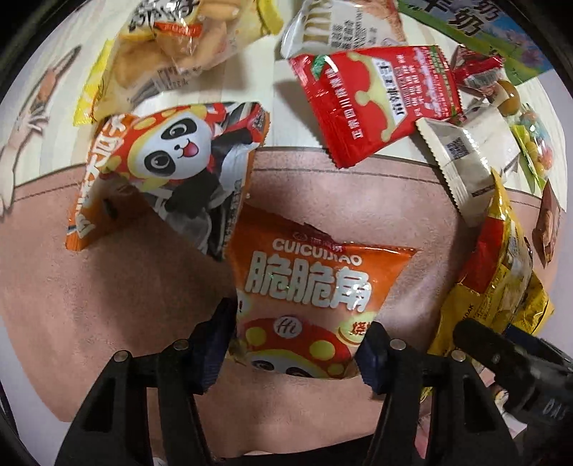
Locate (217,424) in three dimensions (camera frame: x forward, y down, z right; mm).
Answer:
(114, 133, -53)

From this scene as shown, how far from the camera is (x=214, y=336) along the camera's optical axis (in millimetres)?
78

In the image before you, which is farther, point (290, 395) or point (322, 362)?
point (290, 395)

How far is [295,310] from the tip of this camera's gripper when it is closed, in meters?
0.052

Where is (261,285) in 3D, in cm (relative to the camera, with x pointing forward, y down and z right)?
(8.0, 1.6, -1.0)

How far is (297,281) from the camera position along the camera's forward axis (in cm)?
8.0

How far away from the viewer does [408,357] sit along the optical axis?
0.206 ft

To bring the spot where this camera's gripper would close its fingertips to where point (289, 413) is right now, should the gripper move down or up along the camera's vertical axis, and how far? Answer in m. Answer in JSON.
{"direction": "down", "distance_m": 0.085}

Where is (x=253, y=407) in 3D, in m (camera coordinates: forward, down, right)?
(0.118, 0.111, -0.024)

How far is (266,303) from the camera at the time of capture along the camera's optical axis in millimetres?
80

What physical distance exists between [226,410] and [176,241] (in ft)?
0.386

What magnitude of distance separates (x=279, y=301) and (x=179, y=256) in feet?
0.196

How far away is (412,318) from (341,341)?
75 mm

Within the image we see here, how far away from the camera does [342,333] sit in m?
0.078

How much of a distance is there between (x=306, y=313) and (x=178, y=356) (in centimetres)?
5.0

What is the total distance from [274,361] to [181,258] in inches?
2.68

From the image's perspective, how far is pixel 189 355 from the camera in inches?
2.64

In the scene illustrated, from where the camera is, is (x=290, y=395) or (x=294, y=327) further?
(x=290, y=395)

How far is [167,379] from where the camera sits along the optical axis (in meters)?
0.052

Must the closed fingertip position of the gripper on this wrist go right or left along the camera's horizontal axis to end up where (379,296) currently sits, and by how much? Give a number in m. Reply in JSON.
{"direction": "right", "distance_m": 0.035}

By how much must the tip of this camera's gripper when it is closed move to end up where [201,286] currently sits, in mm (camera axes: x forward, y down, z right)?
(-25, -12, -45)

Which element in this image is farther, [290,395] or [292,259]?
[290,395]

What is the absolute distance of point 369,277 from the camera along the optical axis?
0.259 ft

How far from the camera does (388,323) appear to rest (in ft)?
0.392

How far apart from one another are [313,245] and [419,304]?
93 millimetres
